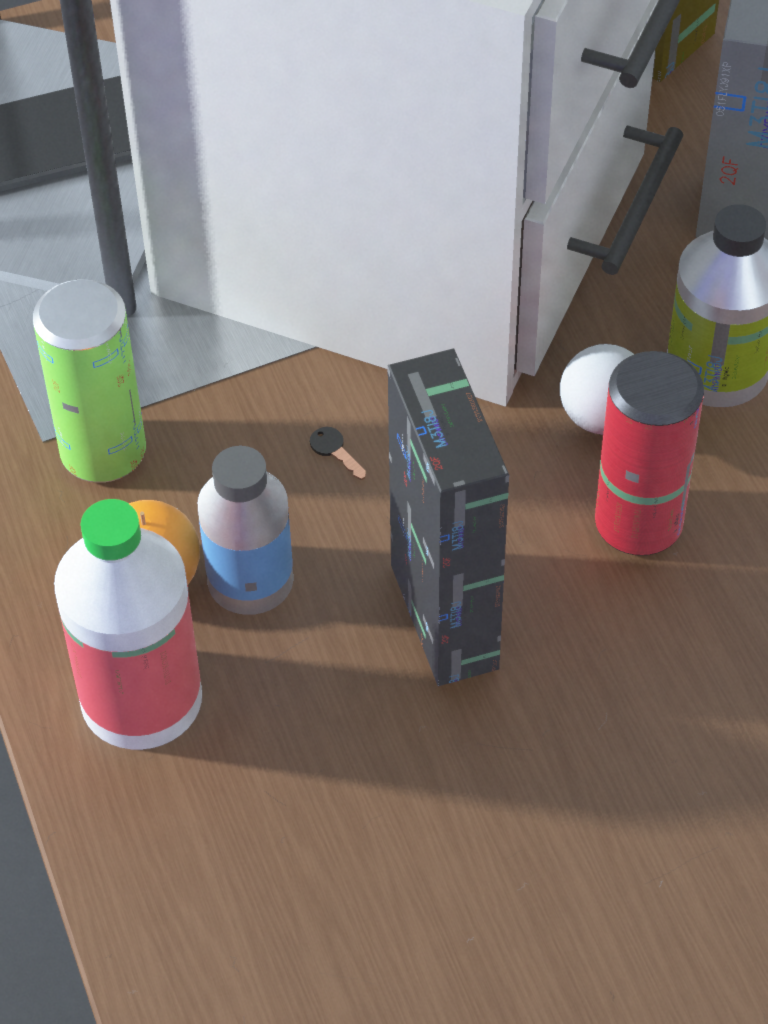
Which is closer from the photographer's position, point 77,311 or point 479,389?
point 77,311

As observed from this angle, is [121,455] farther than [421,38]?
Yes

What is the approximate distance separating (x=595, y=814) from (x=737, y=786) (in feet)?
0.27

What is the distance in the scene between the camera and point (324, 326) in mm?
1483

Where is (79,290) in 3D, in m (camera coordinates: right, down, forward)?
(-0.175, -0.127, 1.355)

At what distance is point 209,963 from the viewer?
1.25 m

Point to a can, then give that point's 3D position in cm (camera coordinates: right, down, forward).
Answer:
[648, 451], at (14.8, -3.4, 131.9)

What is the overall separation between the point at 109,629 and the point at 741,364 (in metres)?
0.44

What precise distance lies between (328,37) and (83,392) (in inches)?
9.92

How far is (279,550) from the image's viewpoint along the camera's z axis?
1.35 meters

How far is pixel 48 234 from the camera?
154.9 cm

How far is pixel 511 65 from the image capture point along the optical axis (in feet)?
4.08

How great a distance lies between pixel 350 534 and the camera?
1.42 meters

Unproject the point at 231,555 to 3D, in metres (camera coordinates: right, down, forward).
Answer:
(-0.087, 0.025, 1.337)

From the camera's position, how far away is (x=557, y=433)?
1461mm

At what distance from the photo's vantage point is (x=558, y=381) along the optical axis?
1.49 meters

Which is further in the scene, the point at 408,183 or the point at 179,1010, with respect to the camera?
the point at 408,183

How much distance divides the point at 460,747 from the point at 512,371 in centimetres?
25.7
